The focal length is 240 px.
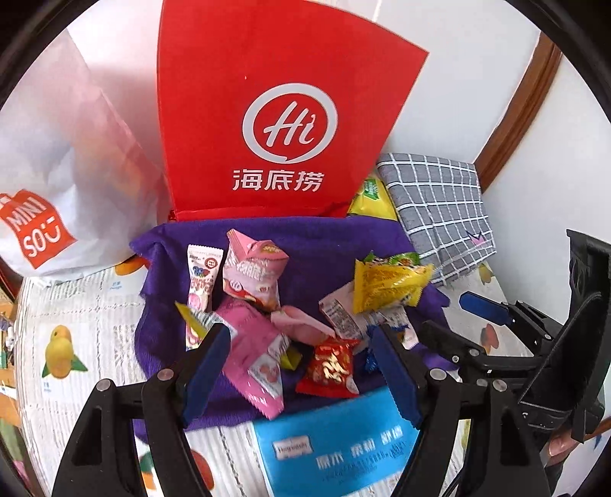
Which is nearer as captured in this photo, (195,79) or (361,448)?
(195,79)

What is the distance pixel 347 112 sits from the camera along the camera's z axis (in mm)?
177

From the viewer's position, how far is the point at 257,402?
14.4cm

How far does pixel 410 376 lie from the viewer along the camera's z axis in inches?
2.82

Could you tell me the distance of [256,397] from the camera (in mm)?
145

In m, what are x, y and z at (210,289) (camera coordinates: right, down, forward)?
(-0.088, 0.024, 0.215)

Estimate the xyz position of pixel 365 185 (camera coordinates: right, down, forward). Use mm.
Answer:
(97, -122, 333)

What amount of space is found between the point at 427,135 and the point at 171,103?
1.489 ft

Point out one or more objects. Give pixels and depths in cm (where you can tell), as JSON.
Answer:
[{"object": "yellow packet", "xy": [386, 287], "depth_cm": 22.6}, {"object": "white Miniso bag", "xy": [57, 172]}, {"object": "blue box", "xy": [344, 451], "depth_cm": 13.4}, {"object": "red packet", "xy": [332, 363], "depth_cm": 19.8}, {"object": "purple cloth", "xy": [317, 244], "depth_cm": 30.9}]

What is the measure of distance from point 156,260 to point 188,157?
0.354 ft

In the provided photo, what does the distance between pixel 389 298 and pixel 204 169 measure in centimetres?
22.2

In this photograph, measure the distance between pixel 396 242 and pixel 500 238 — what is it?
0.452m

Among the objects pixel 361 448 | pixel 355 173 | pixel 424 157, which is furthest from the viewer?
pixel 424 157

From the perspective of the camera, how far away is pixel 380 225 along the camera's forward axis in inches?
12.79

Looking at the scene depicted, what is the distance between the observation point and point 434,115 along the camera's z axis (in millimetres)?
332

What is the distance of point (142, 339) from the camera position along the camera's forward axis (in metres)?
0.156

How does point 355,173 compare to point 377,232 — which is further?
point 377,232

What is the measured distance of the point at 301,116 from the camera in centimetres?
17.1
